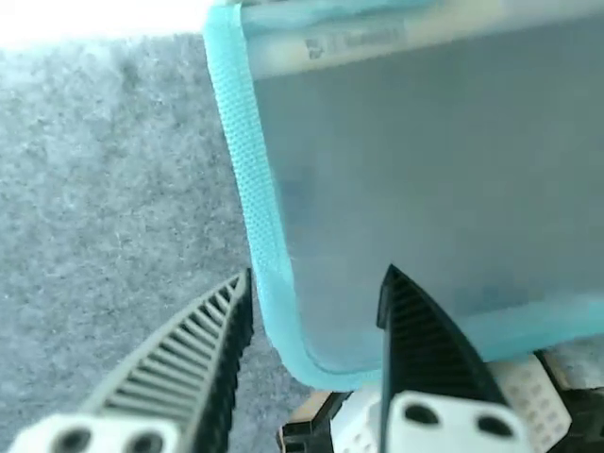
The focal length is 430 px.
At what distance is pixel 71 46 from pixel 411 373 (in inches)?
4.92

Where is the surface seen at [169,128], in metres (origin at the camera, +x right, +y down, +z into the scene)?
(-0.041, -0.031, 0.134)

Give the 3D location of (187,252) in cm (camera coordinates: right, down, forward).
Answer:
(-4.1, 0.9, 15.4)

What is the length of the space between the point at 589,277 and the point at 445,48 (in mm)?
113

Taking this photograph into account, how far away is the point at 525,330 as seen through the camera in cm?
17.9

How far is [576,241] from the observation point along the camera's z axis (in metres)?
0.166

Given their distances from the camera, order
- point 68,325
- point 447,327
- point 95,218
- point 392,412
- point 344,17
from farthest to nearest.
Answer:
point 68,325
point 95,218
point 344,17
point 447,327
point 392,412

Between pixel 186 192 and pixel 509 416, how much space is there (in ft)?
0.365

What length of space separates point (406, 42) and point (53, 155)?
11.5 centimetres

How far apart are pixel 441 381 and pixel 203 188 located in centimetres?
9.5

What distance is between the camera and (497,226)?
0.159 m

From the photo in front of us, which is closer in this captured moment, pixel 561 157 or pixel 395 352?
pixel 395 352

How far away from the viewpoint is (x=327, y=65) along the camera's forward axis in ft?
0.425

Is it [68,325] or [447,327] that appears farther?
[68,325]

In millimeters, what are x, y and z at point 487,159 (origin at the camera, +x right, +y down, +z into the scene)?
(65, -24, 148)

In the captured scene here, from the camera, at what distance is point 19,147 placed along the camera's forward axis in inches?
5.26

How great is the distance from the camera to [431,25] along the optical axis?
5.05 inches

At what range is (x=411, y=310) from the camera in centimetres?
10.7

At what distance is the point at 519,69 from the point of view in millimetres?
136

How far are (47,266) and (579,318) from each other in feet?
0.688

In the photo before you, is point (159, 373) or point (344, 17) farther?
point (344, 17)

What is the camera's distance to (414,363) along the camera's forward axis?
0.090 meters

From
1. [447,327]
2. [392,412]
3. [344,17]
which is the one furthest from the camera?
[344,17]
